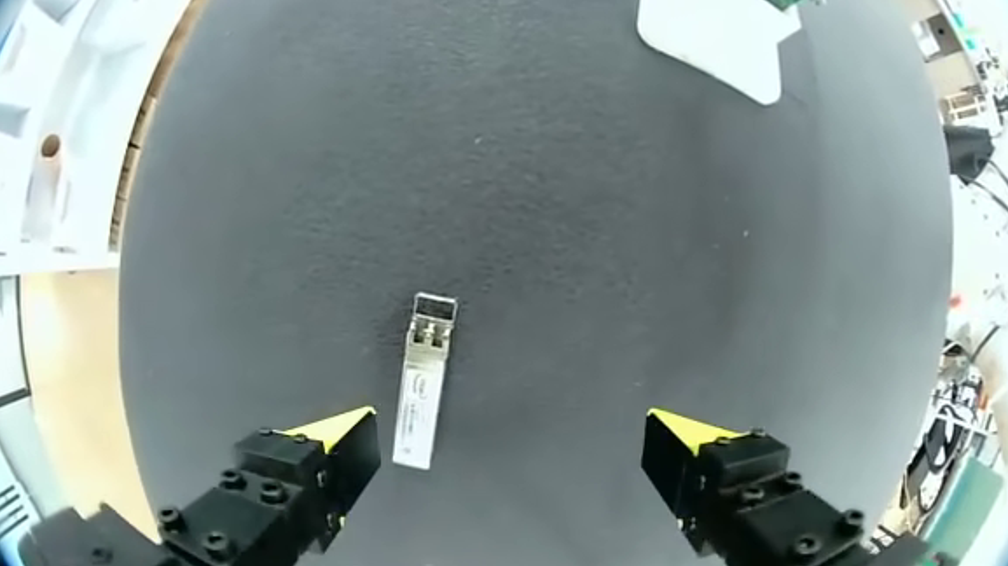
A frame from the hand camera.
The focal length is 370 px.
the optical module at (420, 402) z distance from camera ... 121 millimeters.
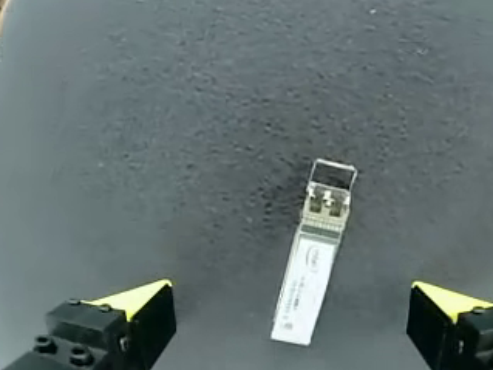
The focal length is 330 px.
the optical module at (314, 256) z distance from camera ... 103 millimeters.
